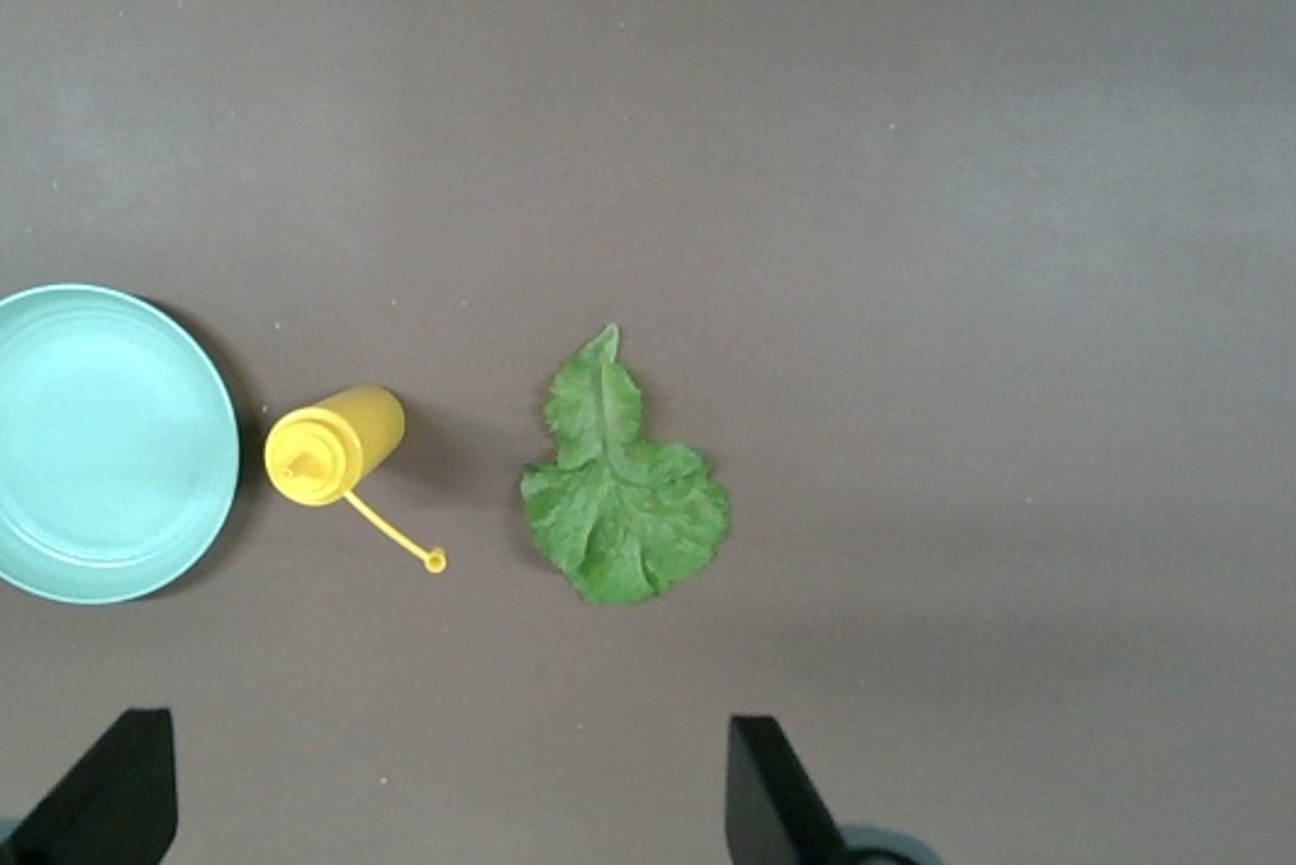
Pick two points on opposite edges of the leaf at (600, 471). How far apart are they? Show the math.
Physical span ~ 14.0 cm
Edges: (551, 396), (674, 583)
Span in the image = sqrt((674 - 551)**2 + (583 - 396)**2) = 224 px
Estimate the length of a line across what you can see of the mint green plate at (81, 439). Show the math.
Physical span ~ 19.7 cm
Edges: (80, 286), (80, 603)
Span in the image = 603 - 286 = 317 px
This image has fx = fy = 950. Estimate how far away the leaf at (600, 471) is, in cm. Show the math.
Distance from the camera = focal length * physical span / span in the image = 950 * 14.0 / 224 = 59.4 cm
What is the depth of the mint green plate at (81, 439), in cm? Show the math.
Distance from the camera = focal length * physical span / span in the image = 950 * 19.7 / 317 = 59.0 cm
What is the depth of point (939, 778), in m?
0.60
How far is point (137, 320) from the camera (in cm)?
57.4
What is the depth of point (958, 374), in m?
0.57
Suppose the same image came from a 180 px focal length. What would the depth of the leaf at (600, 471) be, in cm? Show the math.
Distance from the camera = focal length * physical span / span in the image = 180 * 14.0 / 224 = 11.2 cm
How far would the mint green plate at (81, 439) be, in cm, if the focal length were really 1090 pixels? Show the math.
Distance from the camera = focal length * physical span / span in the image = 1090 * 19.7 / 317 = 67.7 cm
